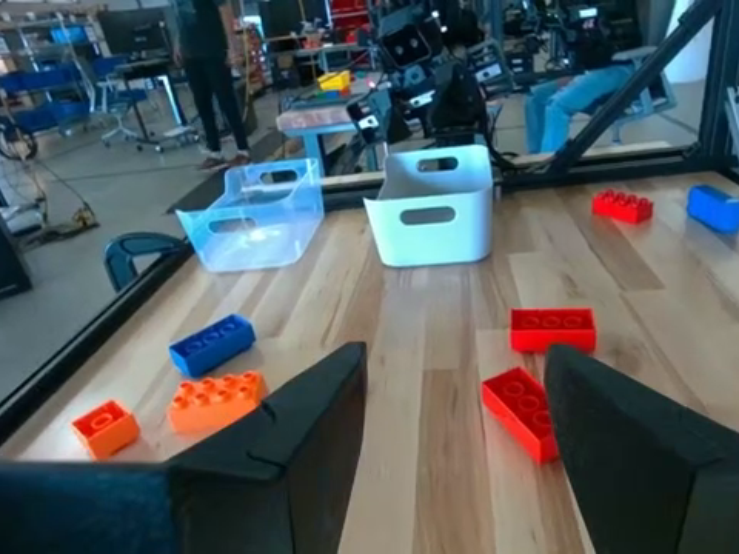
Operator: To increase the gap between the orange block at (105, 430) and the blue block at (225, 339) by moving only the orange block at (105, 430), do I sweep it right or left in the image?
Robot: Left.
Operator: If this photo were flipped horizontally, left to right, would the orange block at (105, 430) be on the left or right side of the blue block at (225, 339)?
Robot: Right.
